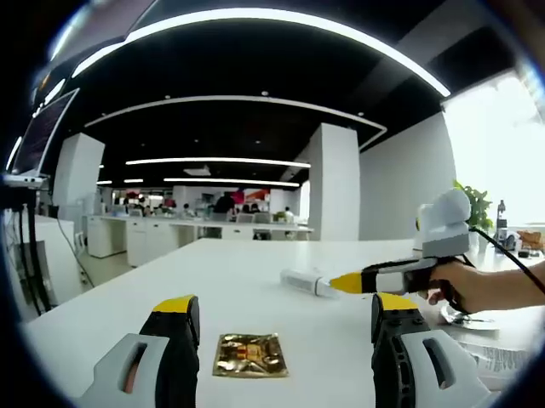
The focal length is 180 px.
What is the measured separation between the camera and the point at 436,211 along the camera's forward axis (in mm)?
153

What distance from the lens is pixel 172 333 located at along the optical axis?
5.8cm

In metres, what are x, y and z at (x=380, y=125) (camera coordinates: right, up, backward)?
(1.807, 1.627, -2.646)

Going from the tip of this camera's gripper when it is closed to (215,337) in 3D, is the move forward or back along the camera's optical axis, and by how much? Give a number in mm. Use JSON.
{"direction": "forward", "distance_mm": 32}

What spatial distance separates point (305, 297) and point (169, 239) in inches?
98.20

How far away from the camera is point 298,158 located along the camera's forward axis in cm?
459.1

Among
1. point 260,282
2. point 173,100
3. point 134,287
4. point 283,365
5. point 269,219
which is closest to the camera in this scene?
point 283,365

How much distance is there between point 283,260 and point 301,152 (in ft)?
13.476

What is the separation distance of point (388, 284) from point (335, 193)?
9.065ft

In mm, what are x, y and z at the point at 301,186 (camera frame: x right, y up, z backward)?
(577, 775, -4980)

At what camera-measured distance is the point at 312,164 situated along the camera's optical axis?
10.721 ft

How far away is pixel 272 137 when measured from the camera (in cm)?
359.3

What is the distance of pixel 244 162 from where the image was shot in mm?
4853

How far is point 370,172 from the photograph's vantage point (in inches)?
141.49

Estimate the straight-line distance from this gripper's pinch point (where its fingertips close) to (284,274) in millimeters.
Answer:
237

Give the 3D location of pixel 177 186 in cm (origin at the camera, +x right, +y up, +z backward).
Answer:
(-314.0, 84.4, -479.2)

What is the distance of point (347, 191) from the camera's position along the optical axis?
2.830 metres

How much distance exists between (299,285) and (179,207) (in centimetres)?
540.3

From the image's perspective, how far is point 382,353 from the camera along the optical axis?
0.052 metres

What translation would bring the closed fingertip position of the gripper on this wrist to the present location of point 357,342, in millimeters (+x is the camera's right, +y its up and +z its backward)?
(87, -92, -25)

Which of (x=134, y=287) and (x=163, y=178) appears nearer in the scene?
(x=134, y=287)

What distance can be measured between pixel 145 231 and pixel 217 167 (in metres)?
3.256

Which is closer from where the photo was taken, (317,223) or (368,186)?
(317,223)

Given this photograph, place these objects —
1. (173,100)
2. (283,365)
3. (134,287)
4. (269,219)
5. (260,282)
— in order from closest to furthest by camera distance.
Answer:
(283,365) → (134,287) → (260,282) → (173,100) → (269,219)

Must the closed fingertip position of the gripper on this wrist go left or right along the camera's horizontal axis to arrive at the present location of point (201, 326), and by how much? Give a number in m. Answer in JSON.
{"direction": "left", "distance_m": 0.095}

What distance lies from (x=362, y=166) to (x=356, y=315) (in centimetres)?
431.1

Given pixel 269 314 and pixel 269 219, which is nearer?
pixel 269 314
